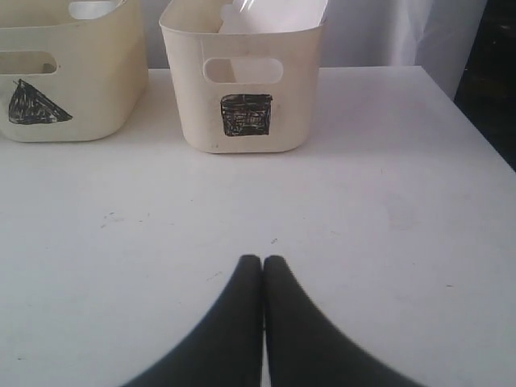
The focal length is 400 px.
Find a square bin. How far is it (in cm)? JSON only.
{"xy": [246, 89], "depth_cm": 43.1}
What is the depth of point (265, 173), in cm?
46.4
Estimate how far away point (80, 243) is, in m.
0.371
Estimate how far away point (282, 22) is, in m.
0.511
